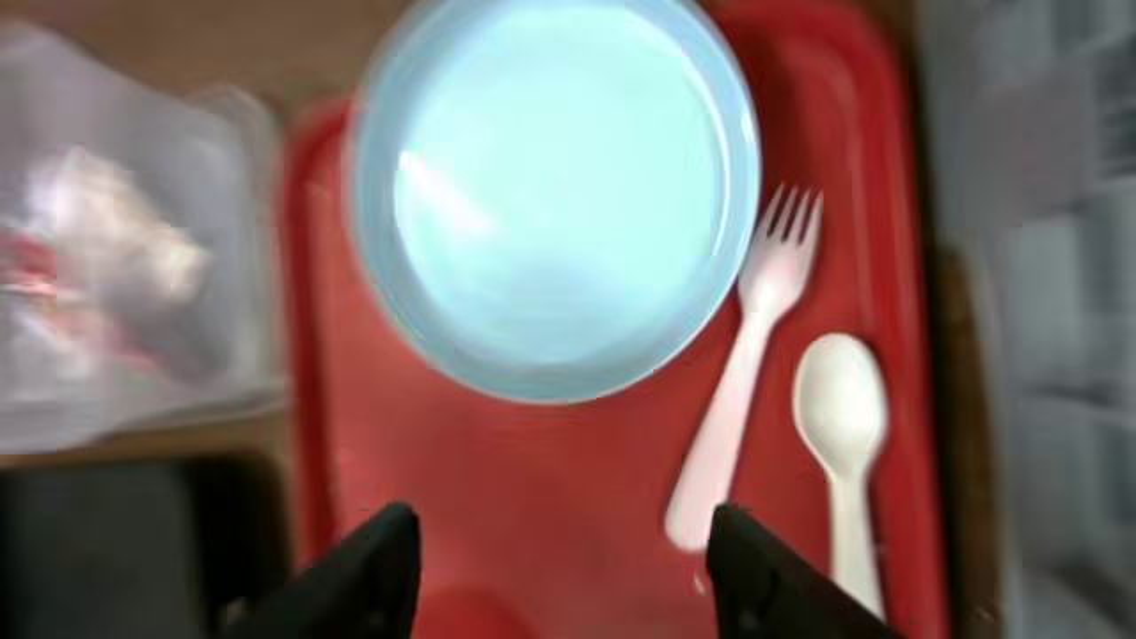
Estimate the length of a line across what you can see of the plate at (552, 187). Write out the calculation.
Real span ≈ 18.3 cm
Opposite edges: (350, 201), (757, 201)
Apparent span = 757 − 350 = 407 px
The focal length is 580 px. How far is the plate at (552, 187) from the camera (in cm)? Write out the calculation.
Depth = focal length × real span ÷ apparent span = 580 × 18.3 ÷ 407 = 26.1 cm
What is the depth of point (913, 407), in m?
0.21
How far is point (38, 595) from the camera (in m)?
0.41
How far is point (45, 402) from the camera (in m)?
0.40
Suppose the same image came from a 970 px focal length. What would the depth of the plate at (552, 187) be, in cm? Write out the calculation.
Depth = focal length × real span ÷ apparent span = 970 × 18.3 ÷ 407 = 43.6 cm
